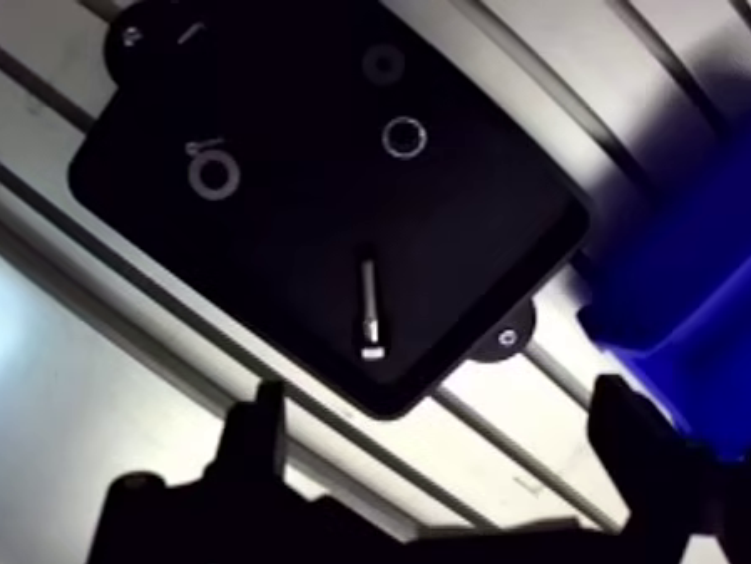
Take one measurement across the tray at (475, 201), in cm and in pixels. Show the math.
Real size: about 15.1 cm
Edge pixels: (222, 310), (424, 40)
Size in the image = sqrt((424 - 222)^2 + (310 - 40)^2) = 337 px
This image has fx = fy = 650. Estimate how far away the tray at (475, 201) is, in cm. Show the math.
Depth = focal length * real size / size in the image = 650 * 15.1 / 337 = 29.1 cm
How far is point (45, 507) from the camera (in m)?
0.38
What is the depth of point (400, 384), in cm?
31.9
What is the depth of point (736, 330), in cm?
29.5
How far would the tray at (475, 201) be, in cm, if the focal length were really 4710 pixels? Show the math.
Depth = focal length * real size / size in the image = 4710 * 15.1 / 337 = 211.0 cm
